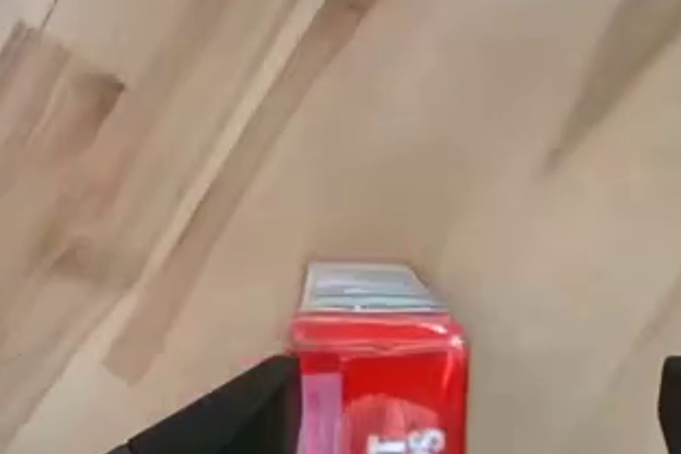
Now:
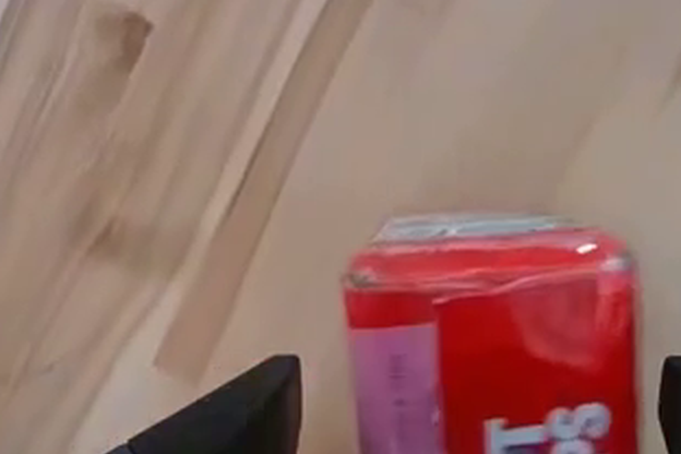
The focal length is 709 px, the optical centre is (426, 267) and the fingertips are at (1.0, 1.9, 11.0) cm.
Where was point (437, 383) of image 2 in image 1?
[340, 412]
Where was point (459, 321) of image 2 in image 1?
[356, 373]
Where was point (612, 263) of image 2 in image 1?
[456, 341]
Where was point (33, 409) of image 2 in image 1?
out of view
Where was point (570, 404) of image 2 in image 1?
[421, 429]
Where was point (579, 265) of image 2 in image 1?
[435, 340]
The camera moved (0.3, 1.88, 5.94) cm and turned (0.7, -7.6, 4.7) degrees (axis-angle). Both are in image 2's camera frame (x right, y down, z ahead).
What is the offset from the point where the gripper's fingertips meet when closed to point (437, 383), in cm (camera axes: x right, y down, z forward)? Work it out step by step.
Same point in image 1: (340, 412)
Lens distortion: small
Corrected for the turn = (340, 412) rotated by (-0.7, 7.6, -4.7) degrees = (447, 423)
Parallax in y = 423 - 383 = 40 px
Pixels from centre = 423 - 267 = 156 px
Depth = (focal length · move down - pixels from centre · move ahead) / parallax = (709 · 1.88 - 156 · 5.94) / 40 = (1332.92 - 926.64) / 40 = 406.28 / 40 = 10.2 cm
Right of the camera = (x - centre x) · depth / focal length = (437 - 426) · 10.2 / 709 = 0.2 cm
Down from the camera = (y - centre y) · depth / focal length = (383 - 267) · 10.2 / 709 = 1.7 cm
Offset = (right, down, depth) - fingertips = (0.2, 1.7, 10.2) - (1.0, 1.9, 11.0) = (-0.8, -0.2, -0.8) cm
Would the fingertips close on that exact spot? yes
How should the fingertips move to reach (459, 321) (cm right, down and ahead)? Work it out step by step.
Same point in image 1: (356, 373)
Lens distortion: small
Corrected for the turn = (356, 373) rotated by (-0.7, 7.6, -4.7) degrees = (459, 383)
Parallax in y = 383 - 321 = 62 px
Pixels from centre = 383 - 267 = 116 px
Depth = (focal length · move down - pixels from centre · move ahead) / parallax = (709 · 1.88 - 116 · 5.94) / 62 = (1332.92 - 689.04) / 62 = 643.88 / 62 = 10.4 cm
Right of the camera = (x - centre x) · depth / focal length = (459 - 426) · 10.4 / 709 = 0.5 cm
Down from the camera = (y - centre y) · depth / focal length = (321 - 267) · 10.4 / 709 = 0.8 cm
Offset = (right, down, depth) - fingertips = (0.5, 0.8, 10.4) - (1.0, 1.9, 11.0) = (-0.5, -1.1, -0.6) cm
Would the fingertips close on that exact spot? maybe
